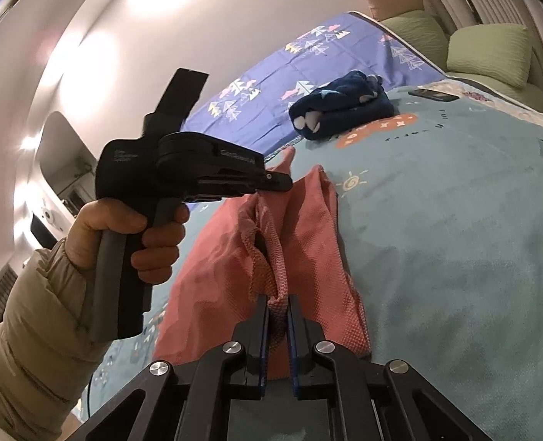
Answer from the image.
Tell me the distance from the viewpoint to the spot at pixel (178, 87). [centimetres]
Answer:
15.1 centimetres
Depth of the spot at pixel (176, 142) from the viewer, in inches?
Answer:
5.0 inches
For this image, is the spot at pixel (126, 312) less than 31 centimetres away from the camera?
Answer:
yes
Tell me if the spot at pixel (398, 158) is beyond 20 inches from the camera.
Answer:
no
